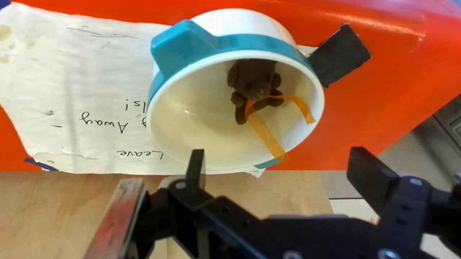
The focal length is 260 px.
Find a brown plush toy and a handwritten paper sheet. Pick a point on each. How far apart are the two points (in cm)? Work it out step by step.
Brown plush toy: at (253, 78), depth ≈ 19.5 cm
Handwritten paper sheet: at (77, 62), depth ≈ 20.3 cm
Gap across the image ≈ 13.5 cm
Depth gap = 20.3 - 19.5 = 0.8 cm
Total distance = √(gap across the image² + depth gap²) = √(13.5² + 0.8²) = 13.5 cm
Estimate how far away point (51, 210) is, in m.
0.361
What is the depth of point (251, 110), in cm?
21.8
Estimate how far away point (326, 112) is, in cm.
29.0
